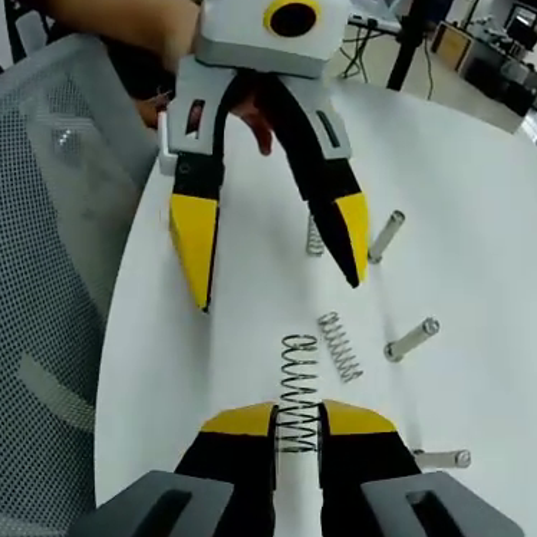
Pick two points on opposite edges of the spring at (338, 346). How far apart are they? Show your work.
Physical span: about 5.3 cm
Opposite edges: (325, 313), (352, 379)
Span in pixels = sqrt((352 - 325)^2 + (379 - 313)^2) = 71 px
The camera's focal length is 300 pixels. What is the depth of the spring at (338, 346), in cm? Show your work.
Depth = focal length * physical span / span in pixels = 300 * 5.3 / 71 = 22.4 cm
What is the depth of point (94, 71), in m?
0.20
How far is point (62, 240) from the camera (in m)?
0.19
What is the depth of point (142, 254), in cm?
23.4
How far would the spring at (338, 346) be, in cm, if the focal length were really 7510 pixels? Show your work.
Depth = focal length * physical span / span in pixels = 7510 * 5.3 / 71 = 560.6 cm
